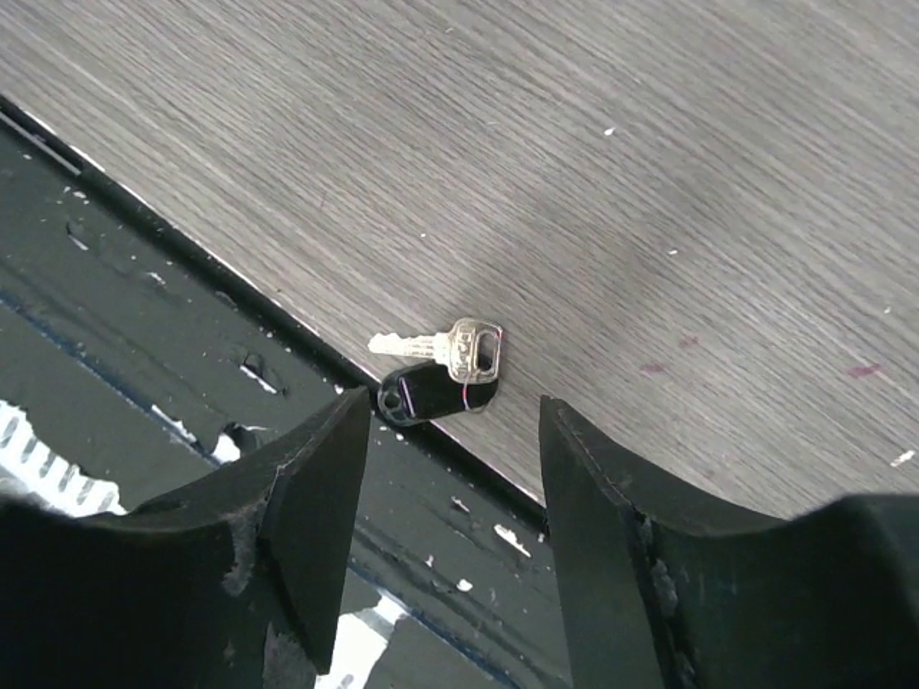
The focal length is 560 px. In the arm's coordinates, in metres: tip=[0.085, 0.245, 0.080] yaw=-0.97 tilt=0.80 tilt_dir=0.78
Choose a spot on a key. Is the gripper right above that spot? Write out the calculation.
Key: at (467, 350)
Where the gripper would land: (486, 376)
Error right in the image ~ -0.007 m
Error up in the image ~ 0.009 m
Image right, in the arm's axes = (cos(yaw), sin(yaw)) = (cos(-0.97), sin(-0.97)) = (0.565, -0.825)
Image up, in the arm's axes = (-sin(yaw), cos(yaw)) = (0.825, 0.565)
Move = error right * image right + error up * image up = -0.007 * (0.565, -0.825) + 0.009 * (0.825, 0.565) = (0.003, 0.011) m
New position = tip + move = (0.085, 0.245) + (0.003, 0.011) = (0.088, 0.256) m
Length of the move = sqrt(0.003**2 + 0.011**2) = 0.011 m
Lined up (within 0.02 m)? 0.011 < 0.02, so yes
